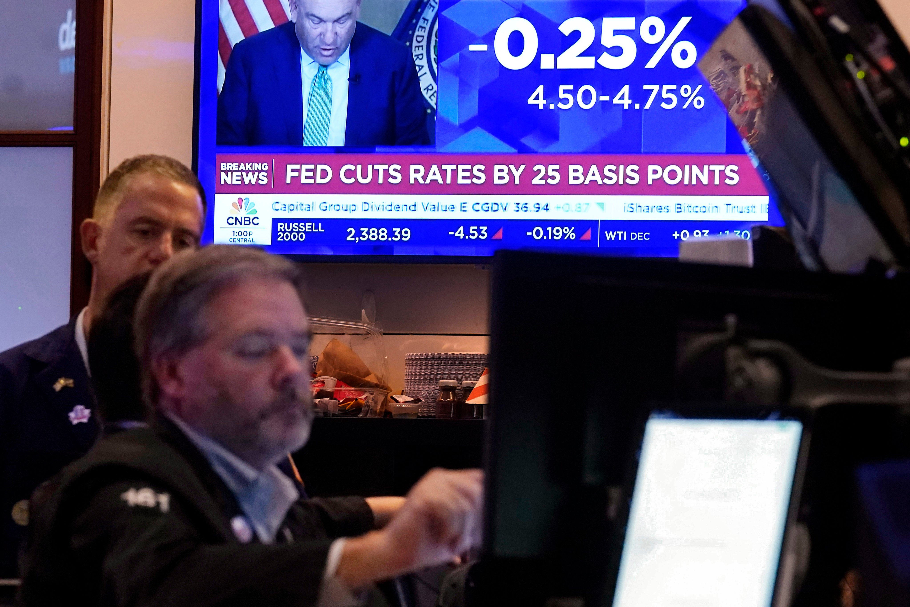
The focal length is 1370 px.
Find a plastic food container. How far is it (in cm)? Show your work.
Pixel: (366, 354)
Edge pixels: (333, 318), (373, 416)
Span in the image = sqrt((373 - 333)^2 + (416 - 318)^2) = 106 px
True span ≈ 19.0 cm
Distance from the camera = focal length * true span / span in the image = 1370 * 19.0 / 106 = 245.6 cm
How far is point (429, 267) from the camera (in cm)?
255.8
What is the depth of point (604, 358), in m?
1.30
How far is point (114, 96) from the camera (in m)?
2.57
